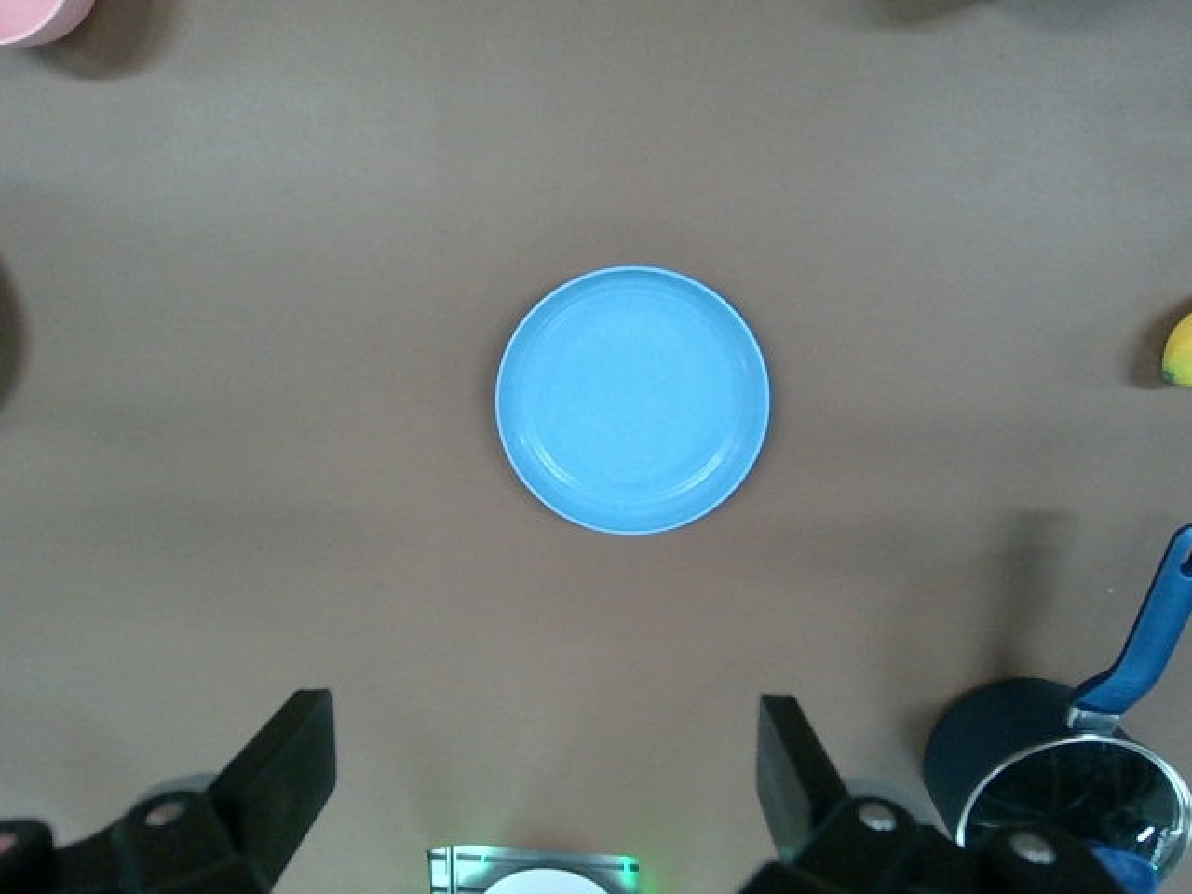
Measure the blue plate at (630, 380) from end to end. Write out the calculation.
Physical size ≈ 19.8 cm
Edges: (496, 400), (768, 400)
Apparent size = 768 - 496 = 272 px
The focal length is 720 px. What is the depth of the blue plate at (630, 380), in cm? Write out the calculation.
Depth = focal length · physical size / apparent size = 720 · 19.8 / 272 = 52.4 cm
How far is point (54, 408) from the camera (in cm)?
55.6
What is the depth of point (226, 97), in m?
0.49
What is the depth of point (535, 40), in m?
0.48
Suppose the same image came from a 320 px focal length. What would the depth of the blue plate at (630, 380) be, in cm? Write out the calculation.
Depth = focal length · physical size / apparent size = 320 · 19.8 / 272 = 23.3 cm
